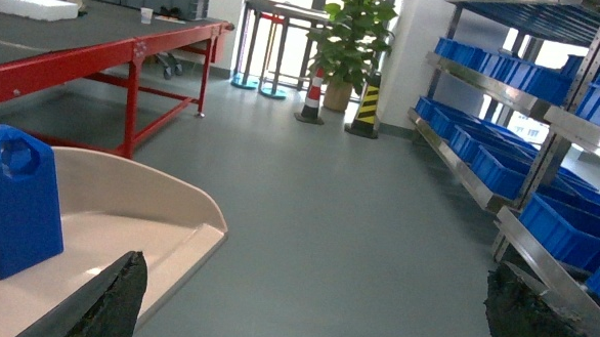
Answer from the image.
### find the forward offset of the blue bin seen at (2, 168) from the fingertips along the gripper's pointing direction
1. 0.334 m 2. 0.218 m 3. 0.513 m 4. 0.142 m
4.

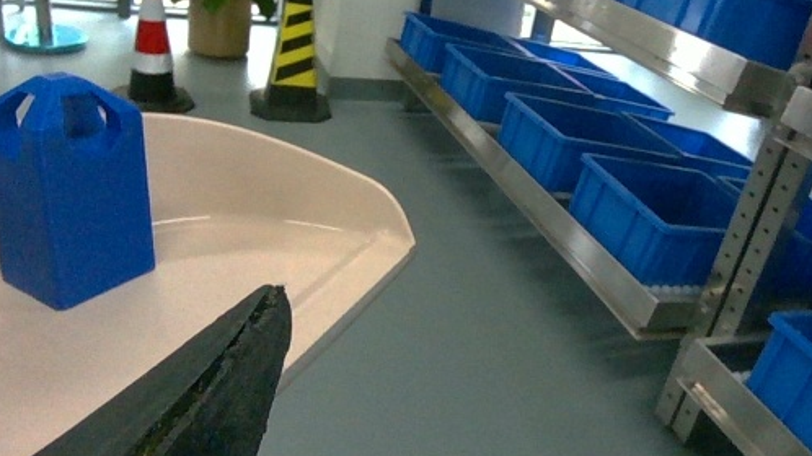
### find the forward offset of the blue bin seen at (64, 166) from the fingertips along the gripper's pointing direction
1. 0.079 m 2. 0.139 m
2.

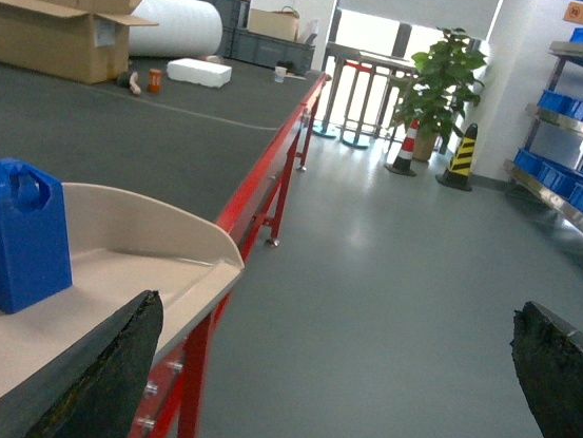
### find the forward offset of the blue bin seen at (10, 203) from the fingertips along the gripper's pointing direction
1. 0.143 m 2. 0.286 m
1.

